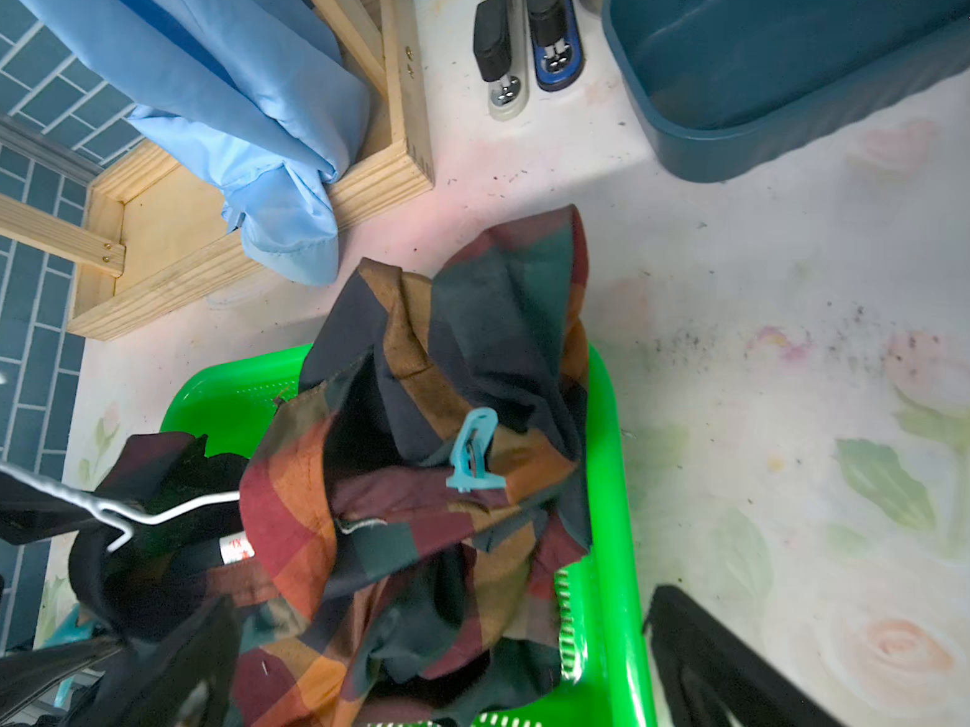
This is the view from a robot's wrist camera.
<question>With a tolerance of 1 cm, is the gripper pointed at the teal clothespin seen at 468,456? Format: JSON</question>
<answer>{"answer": false}</answer>
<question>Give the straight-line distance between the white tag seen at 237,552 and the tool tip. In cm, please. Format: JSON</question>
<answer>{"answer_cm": 15.2}</answer>
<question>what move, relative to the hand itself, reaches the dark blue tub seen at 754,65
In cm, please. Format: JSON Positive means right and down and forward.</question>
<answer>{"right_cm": 22.4, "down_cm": -13.5, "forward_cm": 29.6}</answer>
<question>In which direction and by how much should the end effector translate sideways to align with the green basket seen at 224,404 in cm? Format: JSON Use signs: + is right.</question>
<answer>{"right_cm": -19.1}</answer>
